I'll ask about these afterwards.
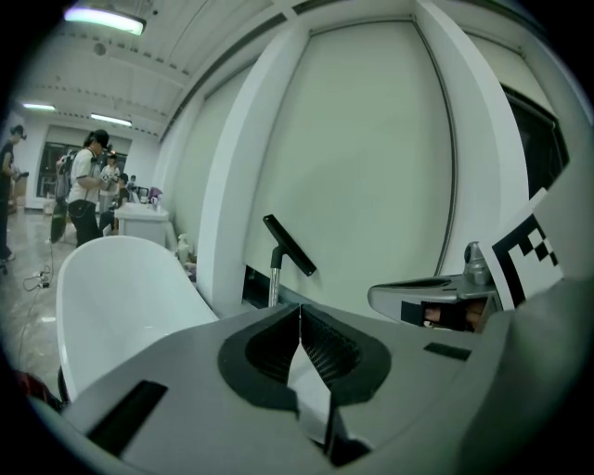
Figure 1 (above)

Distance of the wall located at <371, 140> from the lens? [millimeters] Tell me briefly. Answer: Roughly 402mm.
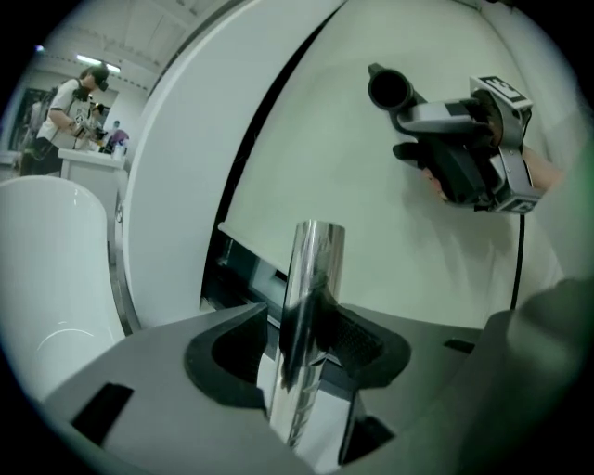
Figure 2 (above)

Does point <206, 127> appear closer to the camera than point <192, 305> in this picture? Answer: Yes.
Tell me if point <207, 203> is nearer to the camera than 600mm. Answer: Yes.
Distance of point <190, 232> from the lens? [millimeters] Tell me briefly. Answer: 280mm from the camera.
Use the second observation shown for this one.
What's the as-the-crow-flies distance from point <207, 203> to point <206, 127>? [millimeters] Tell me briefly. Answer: They're about 167mm apart.
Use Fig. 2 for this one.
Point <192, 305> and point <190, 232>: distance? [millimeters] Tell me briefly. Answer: Straight line: 237mm.
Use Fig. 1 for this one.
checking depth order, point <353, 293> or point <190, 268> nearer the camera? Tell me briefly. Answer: Point <353, 293>.
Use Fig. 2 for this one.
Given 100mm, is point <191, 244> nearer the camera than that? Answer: No.
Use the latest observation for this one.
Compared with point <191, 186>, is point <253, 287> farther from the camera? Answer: Yes.
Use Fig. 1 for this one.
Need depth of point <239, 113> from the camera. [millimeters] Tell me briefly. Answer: About 531mm.
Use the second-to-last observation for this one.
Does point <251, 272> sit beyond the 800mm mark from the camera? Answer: Yes.
